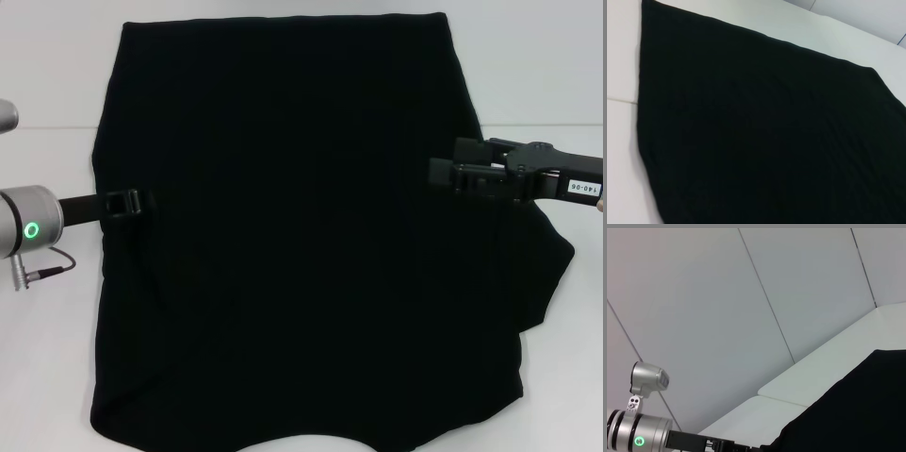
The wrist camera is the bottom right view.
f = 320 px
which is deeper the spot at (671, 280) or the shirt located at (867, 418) spot at (671, 280)
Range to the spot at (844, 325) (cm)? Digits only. 109
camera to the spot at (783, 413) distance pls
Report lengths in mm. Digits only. 710
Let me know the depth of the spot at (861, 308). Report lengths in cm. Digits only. 112
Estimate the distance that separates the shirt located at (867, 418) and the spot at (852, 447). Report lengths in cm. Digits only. 7
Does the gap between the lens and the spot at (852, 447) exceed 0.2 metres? Yes
